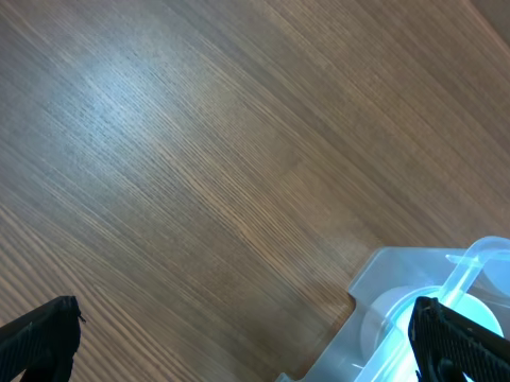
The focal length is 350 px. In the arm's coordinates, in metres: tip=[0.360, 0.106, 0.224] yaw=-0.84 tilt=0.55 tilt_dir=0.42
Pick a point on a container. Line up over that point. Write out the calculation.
Container: pixel (406, 278)
Spot straight below the gripper: (199, 241)
Offset right in the picture ~ 0.219 m
Offset up in the picture ~ -0.039 m
Picture right, in the arm's axes = (cos(yaw), sin(yaw)) = (cos(-0.84), sin(-0.84)) = (0.667, -0.745)
Picture up, in the arm's axes = (-sin(yaw), cos(yaw)) = (0.745, 0.667)
Move = offset right * picture right + offset up * picture up = 0.219 * (0.667, -0.745) + (-0.039) * (0.745, 0.667) = (0.117, -0.189) m
Target = tip + move = (0.360, 0.106) + (0.117, -0.189) = (0.477, -0.083) m
Length of the move = sqrt(0.117**2 + (-0.189)**2) = 0.222 m
Lined up before the move (within 0.02 m)? 0.222 >= 0.02, so no
